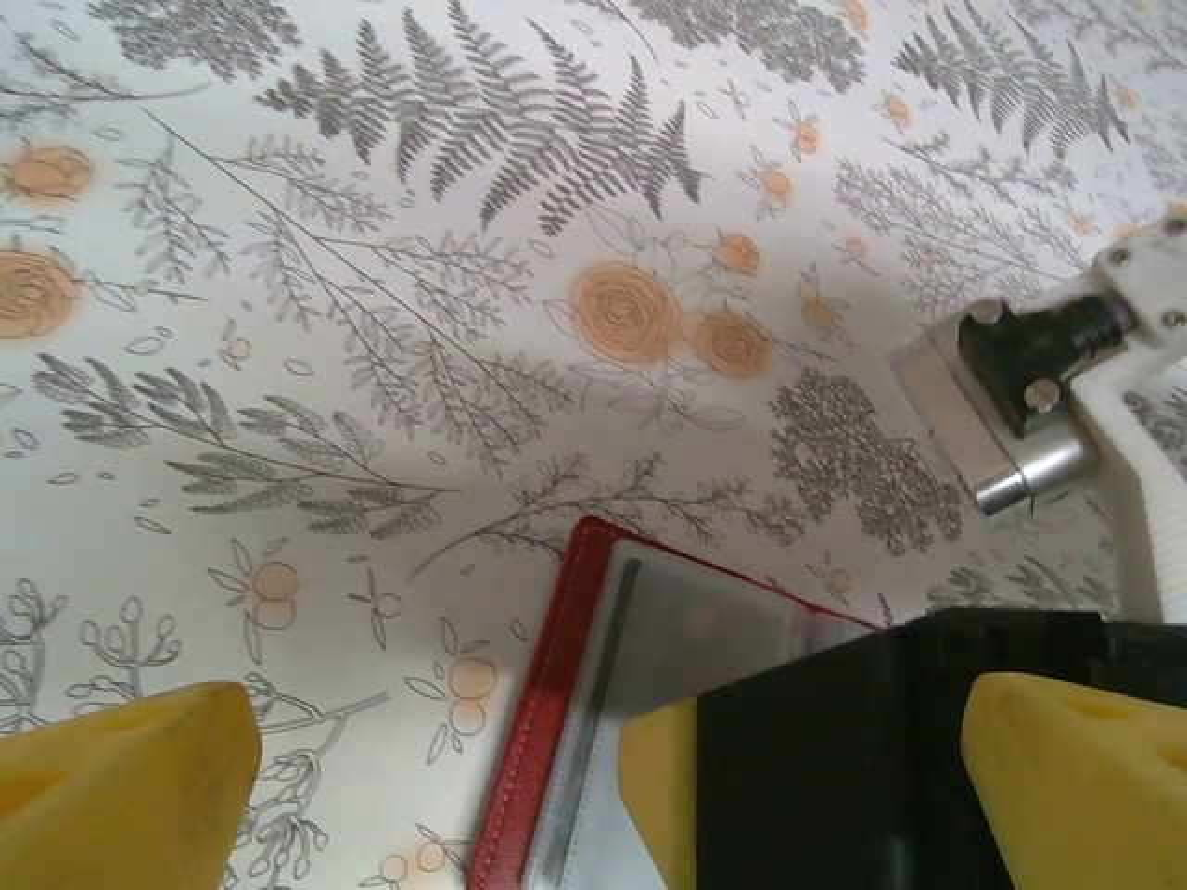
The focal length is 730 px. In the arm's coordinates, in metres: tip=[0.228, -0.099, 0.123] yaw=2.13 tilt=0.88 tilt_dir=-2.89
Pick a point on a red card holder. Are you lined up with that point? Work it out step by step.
Red card holder: at (529, 750)
Going straight down, the gripper lands at: (468, 721)
Error right in the image ≈ 0.016 m
Error up in the image ≈ -0.006 m
Image right, in the arm's axes = (cos(yaw), sin(yaw)) = (cos(2.13), sin(2.13)) = (-0.531, 0.848)
Image up, in the arm's axes = (-sin(yaw), cos(yaw)) = (-0.848, -0.531)
Move = error right * image right + error up * image up = 0.016 * (-0.531, 0.848) + (-0.006) * (-0.848, -0.531) = (-0.003, 0.017) m
New position = tip + move = (0.228, -0.099) + (-0.003, 0.017) = (0.225, -0.082) m
Length of the move = sqrt((-0.003)^2 + 0.017^2) = 0.017 m
Lined up (within 0.02 m)? 0.017 < 0.02, so yes
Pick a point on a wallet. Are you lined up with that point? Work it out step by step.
Wallet: at (653, 625)
Going straight down, the gripper lands at: (468, 721)
Error right in the image ≈ 0.052 m
Error up in the image ≈ 0.026 m
Image right, in the arm's axes = (cos(yaw), sin(yaw)) = (cos(2.13), sin(2.13)) = (-0.531, 0.848)
Image up, in the arm's axes = (-sin(yaw), cos(yaw)) = (-0.848, -0.531)
Move = error right * image right + error up * image up = 0.052 * (-0.531, 0.848) + 0.026 * (-0.848, -0.531) = (-0.050, 0.030) m
New position = tip + move = (0.228, -0.099) + (-0.050, 0.030) = (0.178, -0.069) m
Length of the move = sqrt((-0.050)^2 + 0.030^2) = 0.058 m
Lined up (within 0.02 m)? 0.058 >= 0.02, so no
